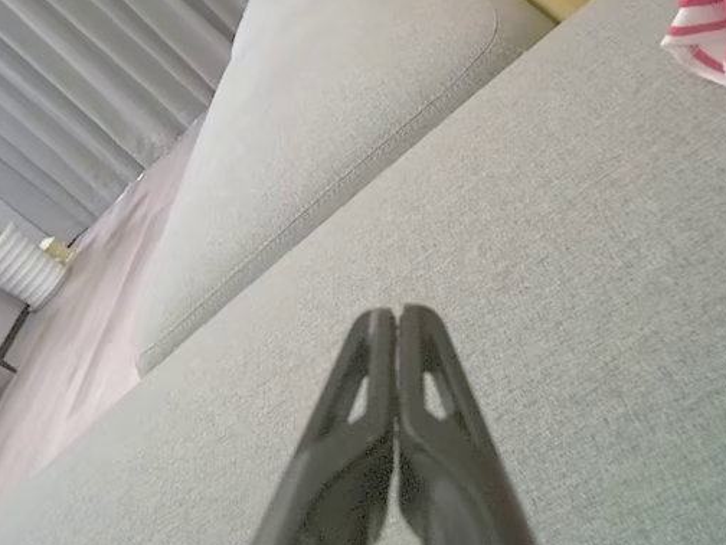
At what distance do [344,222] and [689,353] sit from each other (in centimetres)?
27.6

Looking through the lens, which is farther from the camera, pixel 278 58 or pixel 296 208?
pixel 278 58

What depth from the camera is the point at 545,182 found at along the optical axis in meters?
0.304

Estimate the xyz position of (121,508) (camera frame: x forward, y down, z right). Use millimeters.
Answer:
(403, 133, -136)

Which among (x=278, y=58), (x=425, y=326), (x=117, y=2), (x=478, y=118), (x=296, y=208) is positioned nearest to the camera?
(x=425, y=326)

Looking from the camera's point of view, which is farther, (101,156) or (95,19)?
(101,156)

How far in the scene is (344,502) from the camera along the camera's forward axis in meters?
0.072

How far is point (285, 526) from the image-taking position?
69 millimetres

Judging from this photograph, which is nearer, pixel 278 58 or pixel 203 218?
pixel 203 218

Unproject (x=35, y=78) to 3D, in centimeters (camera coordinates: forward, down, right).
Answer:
(386.6, -104.3, -176.1)

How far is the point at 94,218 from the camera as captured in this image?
169.33 inches

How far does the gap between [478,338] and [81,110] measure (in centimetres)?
413.0

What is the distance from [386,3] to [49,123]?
365.9cm

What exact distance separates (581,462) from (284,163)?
558 mm

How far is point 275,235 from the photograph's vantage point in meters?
0.680

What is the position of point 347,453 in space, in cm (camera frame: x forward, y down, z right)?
(7.7, 2.0, -0.2)

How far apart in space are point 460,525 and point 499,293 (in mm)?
213

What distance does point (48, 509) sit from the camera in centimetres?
50.3

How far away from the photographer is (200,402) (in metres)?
0.417

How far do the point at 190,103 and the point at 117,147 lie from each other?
0.514m

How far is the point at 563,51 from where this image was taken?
1.282 ft

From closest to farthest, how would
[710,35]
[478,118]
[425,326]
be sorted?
[425,326], [710,35], [478,118]

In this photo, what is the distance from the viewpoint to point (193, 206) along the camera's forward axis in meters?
0.854
